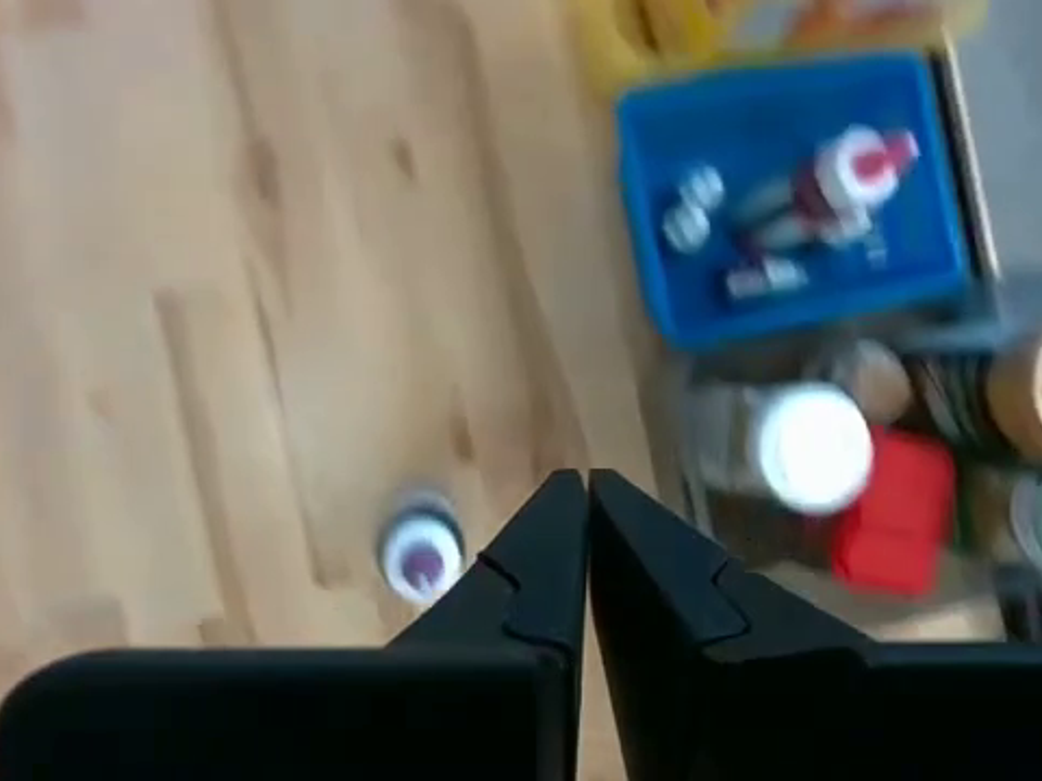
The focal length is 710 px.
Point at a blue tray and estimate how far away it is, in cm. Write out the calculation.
Pixel: (745, 120)
Edge pixels: (763, 68), (817, 321)
Size in the image = √((817 - 763)² + (321 - 68)²) = 259 px
True size ≈ 11.8 cm
Depth = focal length × true size / size in the image = 710 × 11.8 / 259 = 32.3 cm
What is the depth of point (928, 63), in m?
0.383
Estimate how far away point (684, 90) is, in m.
0.314
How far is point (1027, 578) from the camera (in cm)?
30.3
